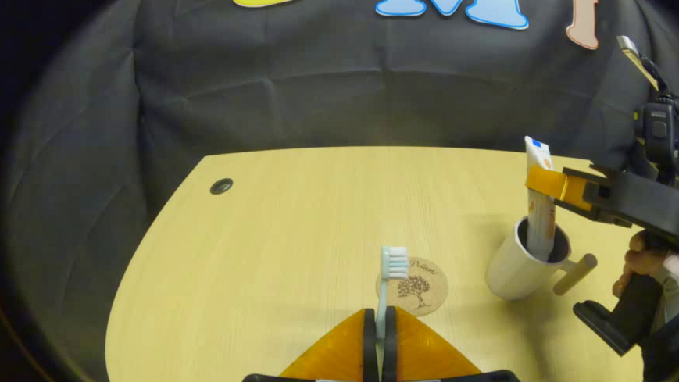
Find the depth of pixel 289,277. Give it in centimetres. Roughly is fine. Close to 34 centimetres.
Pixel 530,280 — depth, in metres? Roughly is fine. Somewhere near 0.22 metres.
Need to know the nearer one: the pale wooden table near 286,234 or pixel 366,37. The pale wooden table near 286,234.
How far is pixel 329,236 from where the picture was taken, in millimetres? 399 millimetres.
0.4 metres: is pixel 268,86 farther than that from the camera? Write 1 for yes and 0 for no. 1
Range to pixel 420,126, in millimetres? Somewhere near 679 millimetres.
